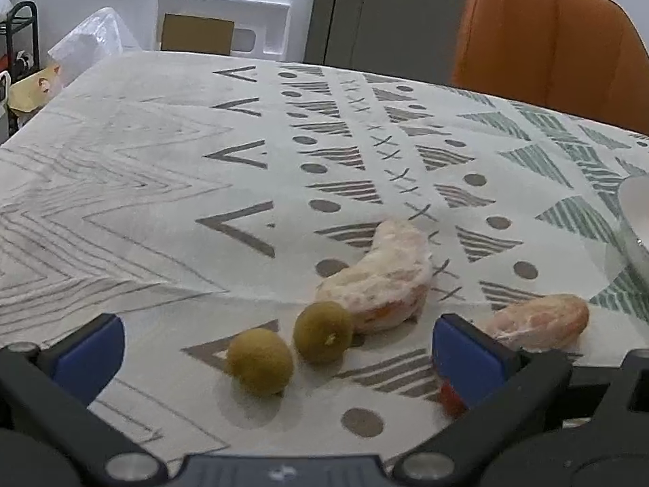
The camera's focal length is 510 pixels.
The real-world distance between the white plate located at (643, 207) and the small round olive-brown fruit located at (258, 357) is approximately 33.7 cm.
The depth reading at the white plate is 33.2 cm.
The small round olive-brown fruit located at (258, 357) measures 2.8 cm across.
